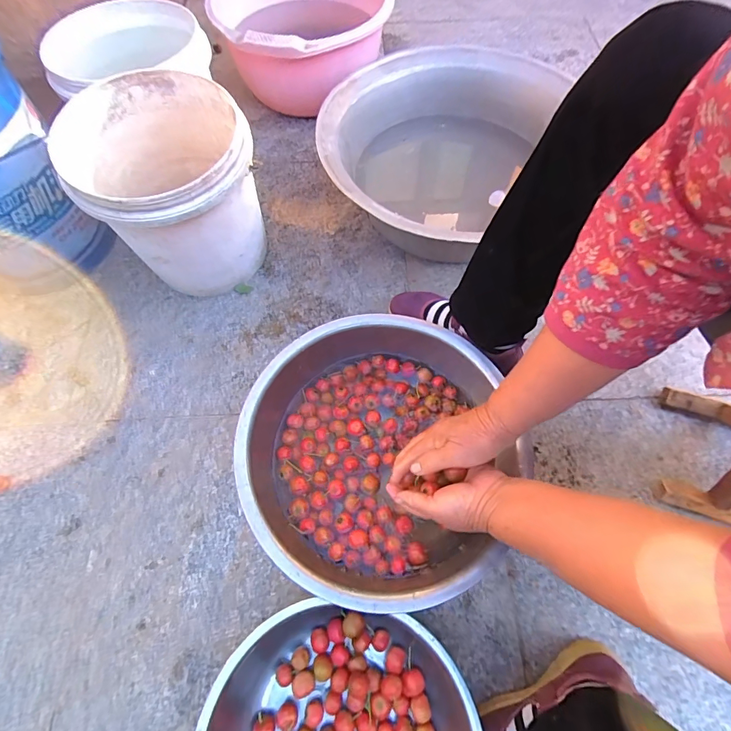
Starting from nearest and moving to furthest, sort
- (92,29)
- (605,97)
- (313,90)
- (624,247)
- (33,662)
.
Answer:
(624,247)
(605,97)
(33,662)
(92,29)
(313,90)

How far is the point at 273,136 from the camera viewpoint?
0.99 metres

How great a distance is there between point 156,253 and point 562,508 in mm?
655

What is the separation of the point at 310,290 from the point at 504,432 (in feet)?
1.64

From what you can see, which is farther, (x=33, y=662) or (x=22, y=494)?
(x=22, y=494)

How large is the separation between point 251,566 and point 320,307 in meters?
0.45

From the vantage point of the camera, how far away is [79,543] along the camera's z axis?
1.973 ft

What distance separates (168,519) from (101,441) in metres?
0.18

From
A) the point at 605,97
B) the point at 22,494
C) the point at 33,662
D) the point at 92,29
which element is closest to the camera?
the point at 605,97

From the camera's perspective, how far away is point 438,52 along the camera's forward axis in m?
0.86

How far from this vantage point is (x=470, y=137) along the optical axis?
3.013 feet

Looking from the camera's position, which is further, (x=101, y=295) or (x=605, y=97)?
(x=101, y=295)

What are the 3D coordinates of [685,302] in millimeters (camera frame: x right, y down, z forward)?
(246, -49, 306)

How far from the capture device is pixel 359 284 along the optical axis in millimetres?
783

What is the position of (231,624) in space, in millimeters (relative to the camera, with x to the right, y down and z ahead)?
(-186, 358, 551)

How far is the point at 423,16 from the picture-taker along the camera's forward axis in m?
1.29

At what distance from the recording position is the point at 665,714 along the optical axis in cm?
51.2

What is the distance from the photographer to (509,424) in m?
0.41

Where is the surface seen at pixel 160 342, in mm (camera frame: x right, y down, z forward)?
(-379, -42, 736)

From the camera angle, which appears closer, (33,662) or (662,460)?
(33,662)

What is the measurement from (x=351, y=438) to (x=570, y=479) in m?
0.35

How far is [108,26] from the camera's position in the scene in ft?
2.38

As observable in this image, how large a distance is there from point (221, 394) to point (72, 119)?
1.581 feet
